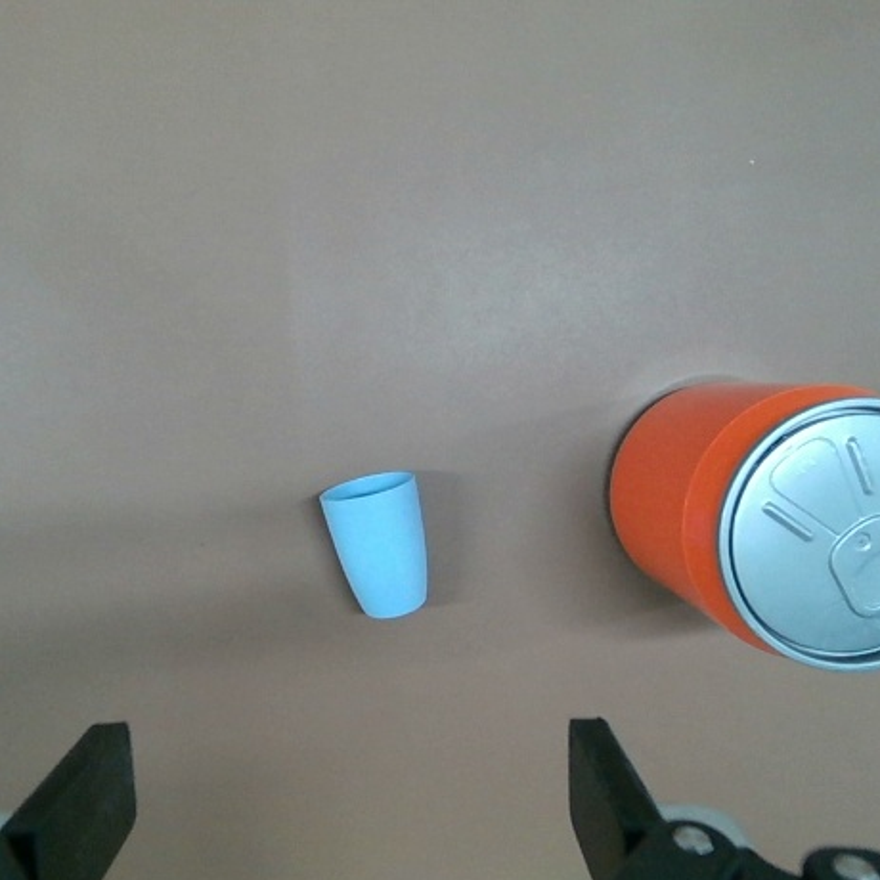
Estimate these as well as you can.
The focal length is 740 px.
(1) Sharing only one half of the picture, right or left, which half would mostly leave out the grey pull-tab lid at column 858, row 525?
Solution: Left.
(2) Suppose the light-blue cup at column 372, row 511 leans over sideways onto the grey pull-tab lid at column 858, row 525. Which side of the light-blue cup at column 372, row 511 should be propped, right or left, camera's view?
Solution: Right.
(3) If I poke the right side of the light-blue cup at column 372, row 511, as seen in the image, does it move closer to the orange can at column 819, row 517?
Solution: No.
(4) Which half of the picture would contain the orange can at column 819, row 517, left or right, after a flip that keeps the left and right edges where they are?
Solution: Right.
